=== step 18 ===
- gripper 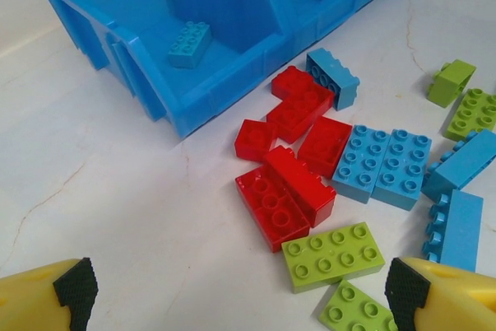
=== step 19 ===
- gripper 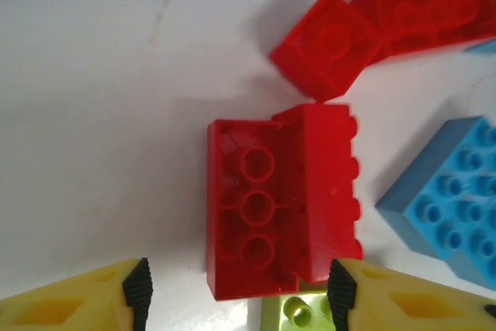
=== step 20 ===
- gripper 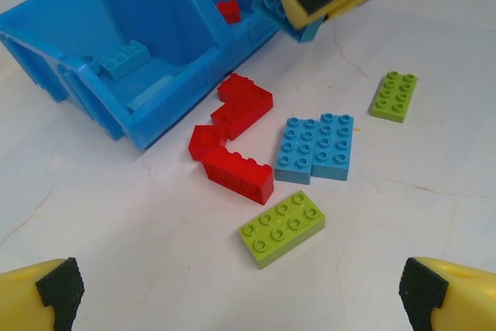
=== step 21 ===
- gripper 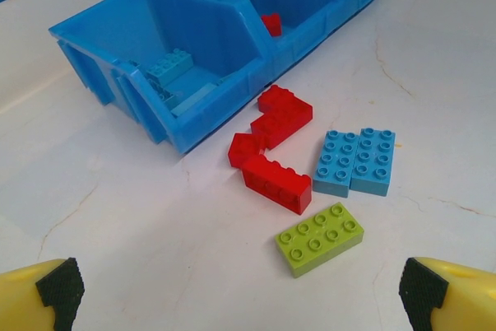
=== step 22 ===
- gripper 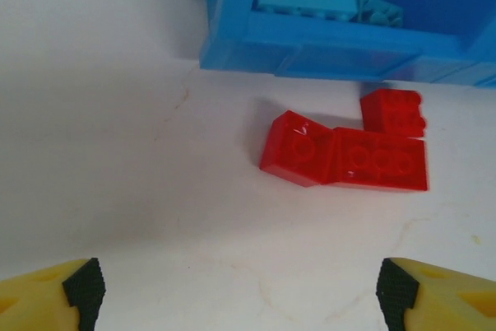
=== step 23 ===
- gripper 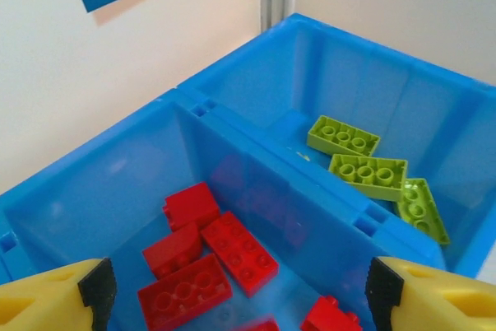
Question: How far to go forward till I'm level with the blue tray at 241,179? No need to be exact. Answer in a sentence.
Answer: Depth-wise, along the approach, the blue tray at 241,179 lies in front of the fingers by 136 millimeters.

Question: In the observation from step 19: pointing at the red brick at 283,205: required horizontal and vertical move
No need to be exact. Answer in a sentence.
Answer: To center the red brick at 283,205 on the tool axis, the gripper moves 17 millimeters to the right and 4 millimeters up.

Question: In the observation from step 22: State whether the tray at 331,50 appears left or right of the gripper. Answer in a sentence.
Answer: For alignment with the tray at 331,50, the direction of travel is right.

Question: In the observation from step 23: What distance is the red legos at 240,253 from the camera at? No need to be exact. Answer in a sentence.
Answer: The red legos at 240,253 lies at roughly 256 millimeters from the camera.

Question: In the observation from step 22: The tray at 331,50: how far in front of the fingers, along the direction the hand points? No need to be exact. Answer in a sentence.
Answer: Moving straight along its axis, the tool tip reaches the level of the tray at 331,50 after 93 millimeters.

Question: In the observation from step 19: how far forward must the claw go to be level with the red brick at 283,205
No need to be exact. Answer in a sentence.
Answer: For the fingertips to be even with the red brick at 283,205, the arm must advance 30 millimeters.

